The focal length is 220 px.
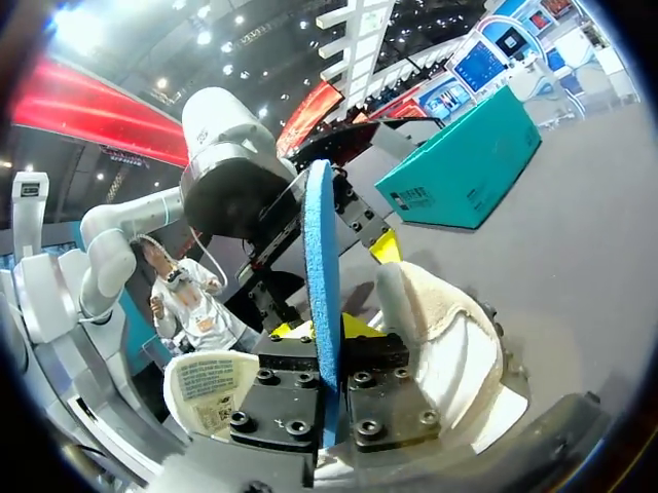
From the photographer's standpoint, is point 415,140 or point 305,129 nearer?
point 415,140

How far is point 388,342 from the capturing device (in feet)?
0.265

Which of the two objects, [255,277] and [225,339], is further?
[225,339]

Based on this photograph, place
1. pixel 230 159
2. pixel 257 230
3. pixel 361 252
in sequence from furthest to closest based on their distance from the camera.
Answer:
pixel 361 252, pixel 257 230, pixel 230 159

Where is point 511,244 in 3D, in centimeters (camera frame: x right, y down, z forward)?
(20.4, 0.9, 18.8)

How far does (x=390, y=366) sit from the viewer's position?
0.070m

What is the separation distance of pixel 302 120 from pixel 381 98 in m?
2.820

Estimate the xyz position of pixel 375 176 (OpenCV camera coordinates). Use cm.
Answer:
(50.7, -73.4, 252.7)

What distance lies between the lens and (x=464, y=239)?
28.8 centimetres

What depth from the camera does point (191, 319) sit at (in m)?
1.055

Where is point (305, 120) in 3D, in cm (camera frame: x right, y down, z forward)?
(-88.8, -372.1, 624.2)

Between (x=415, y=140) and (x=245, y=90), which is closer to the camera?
(x=415, y=140)

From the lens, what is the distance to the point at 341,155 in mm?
2700

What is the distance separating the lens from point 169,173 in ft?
14.990

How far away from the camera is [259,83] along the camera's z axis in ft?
15.417

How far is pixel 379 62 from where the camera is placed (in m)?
5.766

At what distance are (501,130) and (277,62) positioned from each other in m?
6.431

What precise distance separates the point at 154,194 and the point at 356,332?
2.124 ft

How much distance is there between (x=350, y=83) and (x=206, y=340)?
306.44 inches

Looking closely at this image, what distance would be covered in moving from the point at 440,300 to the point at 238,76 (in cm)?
634.4

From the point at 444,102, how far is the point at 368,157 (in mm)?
5768

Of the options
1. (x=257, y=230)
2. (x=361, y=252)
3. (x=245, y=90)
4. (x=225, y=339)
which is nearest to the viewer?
(x=257, y=230)

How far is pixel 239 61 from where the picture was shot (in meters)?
3.734
